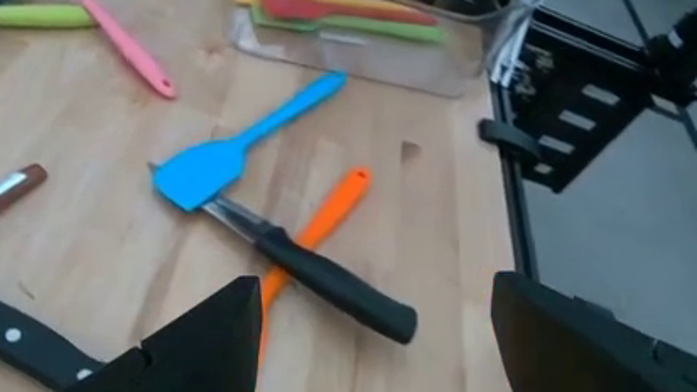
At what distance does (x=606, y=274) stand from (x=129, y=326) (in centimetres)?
169.4

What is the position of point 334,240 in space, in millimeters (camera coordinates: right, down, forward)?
(-9, 28, 348)

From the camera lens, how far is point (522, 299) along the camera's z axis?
0.303 ft

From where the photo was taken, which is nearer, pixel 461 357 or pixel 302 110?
pixel 461 357

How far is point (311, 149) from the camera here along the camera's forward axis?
397 millimetres

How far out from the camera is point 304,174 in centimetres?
37.8

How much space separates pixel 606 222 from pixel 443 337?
1.743m

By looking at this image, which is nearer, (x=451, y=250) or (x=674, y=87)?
(x=451, y=250)

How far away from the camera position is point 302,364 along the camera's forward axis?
28.7cm

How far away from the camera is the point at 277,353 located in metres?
0.285

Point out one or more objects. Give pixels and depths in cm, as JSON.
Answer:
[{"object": "orange spatula", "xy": [316, 225], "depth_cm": 34.4}]

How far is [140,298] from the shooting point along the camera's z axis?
278mm

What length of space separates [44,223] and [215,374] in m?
0.254

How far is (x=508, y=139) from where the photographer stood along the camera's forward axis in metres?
0.485

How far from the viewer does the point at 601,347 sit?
73 millimetres

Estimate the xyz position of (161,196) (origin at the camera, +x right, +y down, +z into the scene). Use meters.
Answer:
(-0.113, 0.001, 0.323)

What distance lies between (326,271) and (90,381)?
24.2cm

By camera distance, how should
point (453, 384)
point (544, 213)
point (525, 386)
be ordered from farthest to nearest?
point (544, 213)
point (453, 384)
point (525, 386)
